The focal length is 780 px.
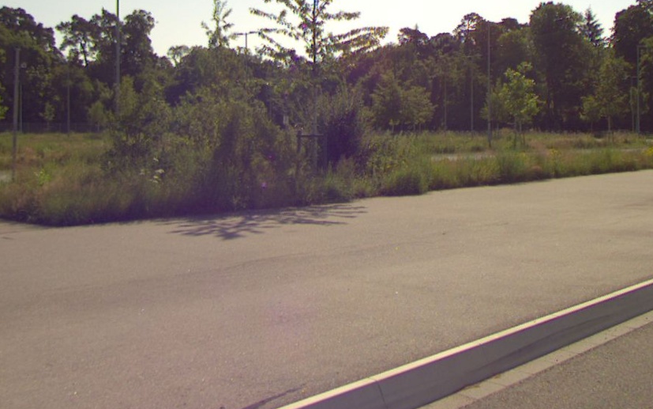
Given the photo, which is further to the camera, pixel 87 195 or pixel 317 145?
pixel 317 145

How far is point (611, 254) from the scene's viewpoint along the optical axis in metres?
8.27

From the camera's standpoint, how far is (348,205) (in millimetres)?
14053

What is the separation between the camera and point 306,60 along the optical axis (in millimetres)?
15753

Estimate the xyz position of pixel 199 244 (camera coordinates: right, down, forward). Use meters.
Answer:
(-1.49, 0.44, 9.11)

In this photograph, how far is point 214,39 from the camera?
37.6 m

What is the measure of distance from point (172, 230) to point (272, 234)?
4.70ft

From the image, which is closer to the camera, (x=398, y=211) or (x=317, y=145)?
(x=398, y=211)

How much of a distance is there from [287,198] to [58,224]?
4391 millimetres

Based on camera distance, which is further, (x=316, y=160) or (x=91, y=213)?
(x=316, y=160)

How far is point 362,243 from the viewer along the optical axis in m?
9.11

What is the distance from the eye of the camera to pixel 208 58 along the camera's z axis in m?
38.3

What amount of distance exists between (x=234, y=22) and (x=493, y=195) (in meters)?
24.2

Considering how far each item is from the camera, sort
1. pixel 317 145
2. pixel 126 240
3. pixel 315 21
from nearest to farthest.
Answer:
pixel 126 240
pixel 315 21
pixel 317 145

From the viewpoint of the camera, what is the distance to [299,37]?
1685 cm

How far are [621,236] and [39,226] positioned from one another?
25.2 ft

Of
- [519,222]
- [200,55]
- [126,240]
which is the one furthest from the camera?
[200,55]

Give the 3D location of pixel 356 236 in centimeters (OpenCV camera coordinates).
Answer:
(35, 38, 982)

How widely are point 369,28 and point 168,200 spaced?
21.4 feet

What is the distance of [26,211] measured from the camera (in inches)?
480

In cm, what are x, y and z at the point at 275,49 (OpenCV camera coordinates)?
(-112, -328, 1699)

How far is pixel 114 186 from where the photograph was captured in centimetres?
1212

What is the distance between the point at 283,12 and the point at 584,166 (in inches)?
460
